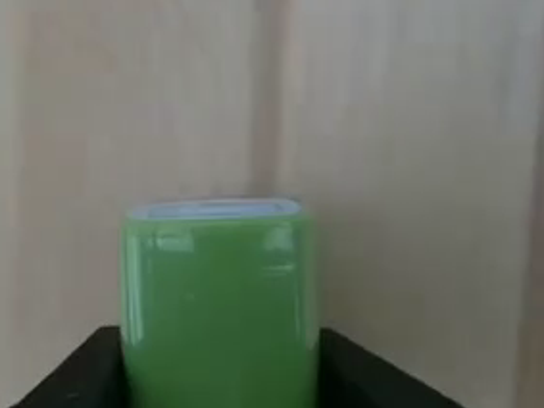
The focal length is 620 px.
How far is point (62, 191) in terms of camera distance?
0.121m

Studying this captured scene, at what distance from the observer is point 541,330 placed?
0.366 ft

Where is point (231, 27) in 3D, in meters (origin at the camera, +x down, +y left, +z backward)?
(-0.032, 0.008, -0.115)

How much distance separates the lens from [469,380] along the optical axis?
4.47 inches

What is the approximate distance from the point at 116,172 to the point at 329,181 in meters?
0.040

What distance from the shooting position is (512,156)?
0.111m

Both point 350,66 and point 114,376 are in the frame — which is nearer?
point 114,376

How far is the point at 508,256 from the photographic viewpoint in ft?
0.366

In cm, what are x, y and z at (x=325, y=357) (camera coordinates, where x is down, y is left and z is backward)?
(2.3, -0.8, -9.5)

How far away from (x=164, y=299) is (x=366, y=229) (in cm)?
4.4

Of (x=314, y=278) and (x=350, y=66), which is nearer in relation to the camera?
(x=314, y=278)

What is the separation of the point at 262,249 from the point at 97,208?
48 mm

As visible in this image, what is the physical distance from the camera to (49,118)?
120mm

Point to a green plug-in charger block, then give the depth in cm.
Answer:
(220,330), 8.4 cm

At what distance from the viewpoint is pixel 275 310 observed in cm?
8.5

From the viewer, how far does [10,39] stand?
0.120 m

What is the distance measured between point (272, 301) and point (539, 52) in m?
0.060
